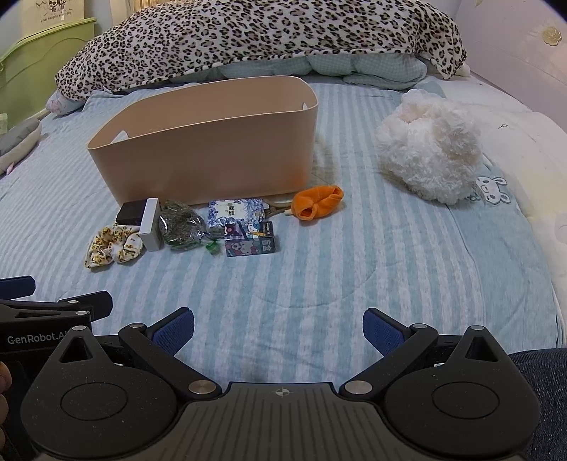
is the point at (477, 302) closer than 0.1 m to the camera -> no
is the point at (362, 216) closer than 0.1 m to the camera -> no
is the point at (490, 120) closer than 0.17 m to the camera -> no
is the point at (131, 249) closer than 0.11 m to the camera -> no
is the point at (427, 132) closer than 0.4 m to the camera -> yes
